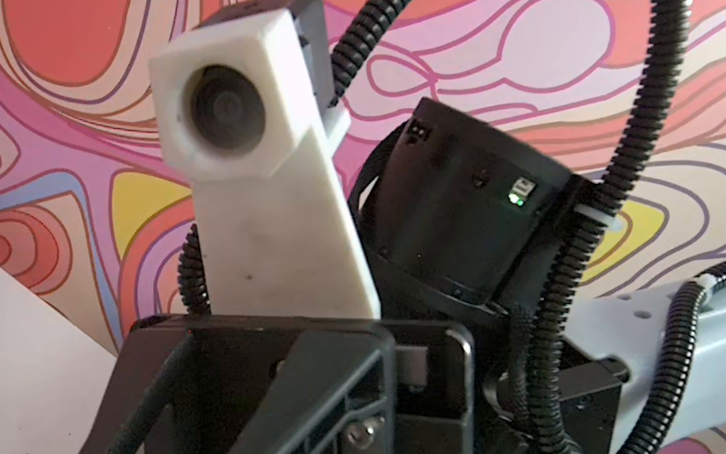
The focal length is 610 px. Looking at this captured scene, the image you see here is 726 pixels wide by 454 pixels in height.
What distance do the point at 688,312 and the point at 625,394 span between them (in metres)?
0.053

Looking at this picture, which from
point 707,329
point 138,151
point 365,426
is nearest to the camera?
point 365,426

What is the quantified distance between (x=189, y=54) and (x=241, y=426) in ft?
0.300

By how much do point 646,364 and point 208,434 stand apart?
0.676ft

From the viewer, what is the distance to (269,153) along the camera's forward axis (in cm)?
15.3

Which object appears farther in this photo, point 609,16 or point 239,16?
point 609,16

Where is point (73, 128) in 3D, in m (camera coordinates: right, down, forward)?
(-0.324, -0.108, 0.652)

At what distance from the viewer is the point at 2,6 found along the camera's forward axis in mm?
631

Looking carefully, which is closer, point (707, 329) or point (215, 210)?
point (215, 210)

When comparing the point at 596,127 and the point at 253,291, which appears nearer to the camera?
the point at 253,291

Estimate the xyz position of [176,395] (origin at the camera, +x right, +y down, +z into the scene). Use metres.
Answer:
(-0.048, 0.041, 0.153)

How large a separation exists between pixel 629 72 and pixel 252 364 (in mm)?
609

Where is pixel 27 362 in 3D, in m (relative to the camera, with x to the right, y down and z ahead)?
(-0.295, 0.111, 0.486)

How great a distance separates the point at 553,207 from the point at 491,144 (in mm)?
28

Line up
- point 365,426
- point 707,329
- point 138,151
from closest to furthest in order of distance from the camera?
1. point 365,426
2. point 707,329
3. point 138,151

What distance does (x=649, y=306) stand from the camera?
1.090 feet

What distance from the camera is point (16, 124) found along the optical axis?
0.646 metres

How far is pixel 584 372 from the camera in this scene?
28.9cm

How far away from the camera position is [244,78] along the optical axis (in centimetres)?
14.7

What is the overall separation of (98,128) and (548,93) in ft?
1.493

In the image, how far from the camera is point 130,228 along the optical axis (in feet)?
2.202

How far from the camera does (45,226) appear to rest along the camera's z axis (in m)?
0.663

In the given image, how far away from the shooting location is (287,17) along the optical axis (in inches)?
5.66
